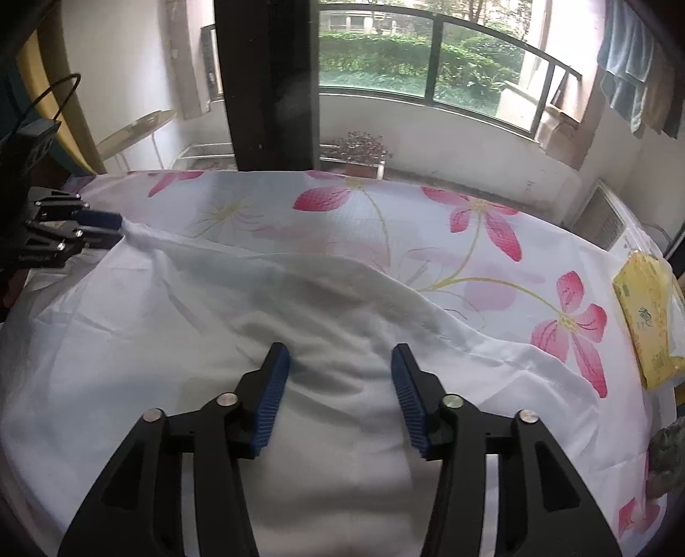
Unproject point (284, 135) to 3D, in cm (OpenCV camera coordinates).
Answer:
(-6.6, -17.6, 27.1)

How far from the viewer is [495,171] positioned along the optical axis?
4.441 feet

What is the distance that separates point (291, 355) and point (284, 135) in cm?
26.1

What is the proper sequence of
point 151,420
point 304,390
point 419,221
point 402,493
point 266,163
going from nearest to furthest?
1. point 151,420
2. point 402,493
3. point 304,390
4. point 419,221
5. point 266,163

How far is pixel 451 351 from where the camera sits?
0.410ft

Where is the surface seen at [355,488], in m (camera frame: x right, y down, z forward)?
(0.006, 0.084, 0.086)

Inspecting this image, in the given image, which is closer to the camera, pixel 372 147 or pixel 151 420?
pixel 151 420

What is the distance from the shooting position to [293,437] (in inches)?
3.97

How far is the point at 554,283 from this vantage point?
0.487 ft

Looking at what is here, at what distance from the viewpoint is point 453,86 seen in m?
1.118

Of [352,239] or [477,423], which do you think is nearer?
[477,423]

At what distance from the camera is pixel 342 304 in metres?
0.139

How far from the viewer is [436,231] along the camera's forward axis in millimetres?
181

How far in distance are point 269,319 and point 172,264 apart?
0.090m

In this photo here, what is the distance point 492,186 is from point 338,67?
4.036 ft

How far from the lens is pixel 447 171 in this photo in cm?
144.9

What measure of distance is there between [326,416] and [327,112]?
1.638m
